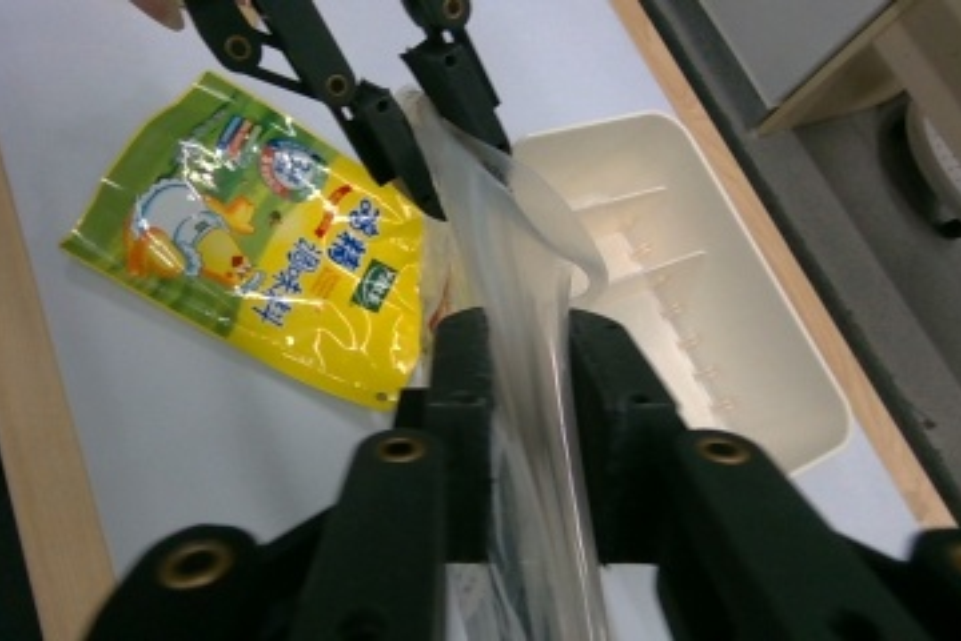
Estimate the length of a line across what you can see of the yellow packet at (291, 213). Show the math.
Physical size ≈ 13.9 cm
Opposite edges: (220, 336), (330, 147)
Size in the image = √((330 − 220)² + (336 − 147)²) = 219 px
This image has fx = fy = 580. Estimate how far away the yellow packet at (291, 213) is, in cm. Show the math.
Depth = focal length × physical size / size in the image = 580 × 13.9 / 219 = 36.8 cm
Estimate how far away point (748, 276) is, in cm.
36.2
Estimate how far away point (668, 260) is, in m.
0.410
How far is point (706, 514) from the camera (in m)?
0.059
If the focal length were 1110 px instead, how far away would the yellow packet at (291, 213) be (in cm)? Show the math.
Depth = focal length × physical size / size in the image = 1110 × 13.9 / 219 = 70.5 cm
